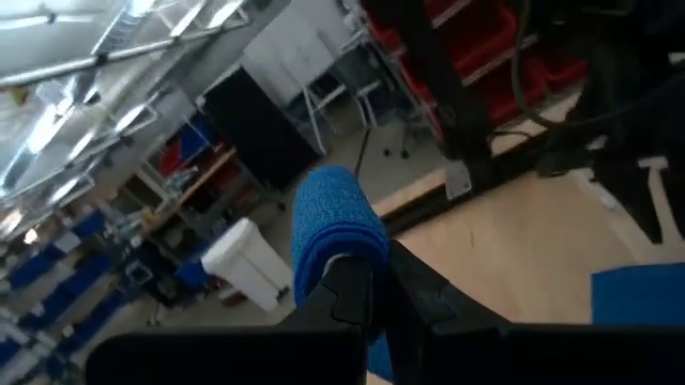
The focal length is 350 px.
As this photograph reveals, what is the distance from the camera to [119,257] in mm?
3468

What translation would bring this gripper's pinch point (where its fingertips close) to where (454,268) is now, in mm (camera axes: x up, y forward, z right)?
(-95, 426, 160)

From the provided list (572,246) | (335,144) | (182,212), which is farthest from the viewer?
(335,144)

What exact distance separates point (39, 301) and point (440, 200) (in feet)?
17.514

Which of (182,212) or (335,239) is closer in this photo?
(335,239)

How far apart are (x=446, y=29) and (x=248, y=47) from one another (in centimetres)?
355.1

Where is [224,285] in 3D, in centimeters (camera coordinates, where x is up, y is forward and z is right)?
(-86.8, 335.5, -116.8)

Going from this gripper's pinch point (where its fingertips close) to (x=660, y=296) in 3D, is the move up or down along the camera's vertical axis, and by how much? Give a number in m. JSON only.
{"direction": "down", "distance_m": 0.077}

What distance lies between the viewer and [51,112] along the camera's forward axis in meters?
4.202

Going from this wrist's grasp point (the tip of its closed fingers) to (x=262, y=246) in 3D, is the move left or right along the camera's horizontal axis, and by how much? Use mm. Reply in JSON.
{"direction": "left", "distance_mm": 603}

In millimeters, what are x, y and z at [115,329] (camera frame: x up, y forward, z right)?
(-1697, 4332, -2899)

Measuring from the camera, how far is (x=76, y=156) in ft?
15.698

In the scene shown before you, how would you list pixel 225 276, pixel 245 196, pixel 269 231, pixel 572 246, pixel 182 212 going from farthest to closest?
pixel 245 196, pixel 269 231, pixel 182 212, pixel 225 276, pixel 572 246

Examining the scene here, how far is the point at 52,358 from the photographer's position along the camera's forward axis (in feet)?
13.223

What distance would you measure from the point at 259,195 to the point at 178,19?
235.6cm

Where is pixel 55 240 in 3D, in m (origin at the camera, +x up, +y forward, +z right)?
(-0.564, 4.344, -3.668)

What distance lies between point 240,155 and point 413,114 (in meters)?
2.344

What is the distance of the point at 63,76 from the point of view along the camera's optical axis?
2.808m

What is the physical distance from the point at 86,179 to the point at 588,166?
6029mm

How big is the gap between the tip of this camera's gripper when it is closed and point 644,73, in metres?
0.342

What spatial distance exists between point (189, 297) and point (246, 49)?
3.202m

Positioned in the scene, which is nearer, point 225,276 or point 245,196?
point 225,276

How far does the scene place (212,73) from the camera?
17.044ft

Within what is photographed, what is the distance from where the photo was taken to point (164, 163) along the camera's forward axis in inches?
189.00

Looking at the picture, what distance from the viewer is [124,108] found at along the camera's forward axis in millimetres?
5023

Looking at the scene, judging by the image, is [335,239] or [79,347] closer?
[335,239]

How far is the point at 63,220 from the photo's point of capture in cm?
475.2
